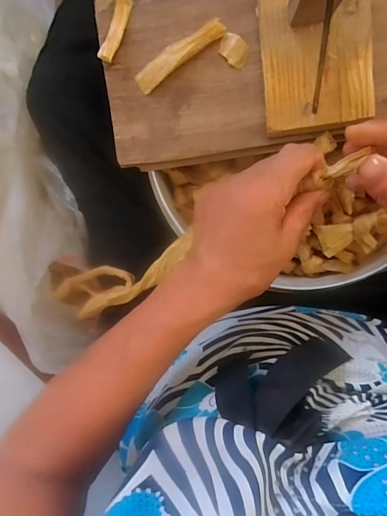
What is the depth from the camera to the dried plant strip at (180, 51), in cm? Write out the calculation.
Edges: (138, 86), (220, 21)
Actual size across the view ≈ 9.4 cm
Size in pixels = √((220 - 138)² + (86 - 21)²) = 105 px
Focal length ≈ 370 px
Depth = focal length × actual size / size in pixels = 370 × 9.4 / 105 = 33.1 cm
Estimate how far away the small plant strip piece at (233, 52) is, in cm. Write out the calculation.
Edges: (220, 42), (247, 58)
Actual size across the view ≈ 2.8 cm
Size in pixels = √((247 - 220)² + (58 - 42)²) = 31 px
Depth = focal length × actual size / size in pixels = 370 × 2.8 / 31 = 33.4 cm
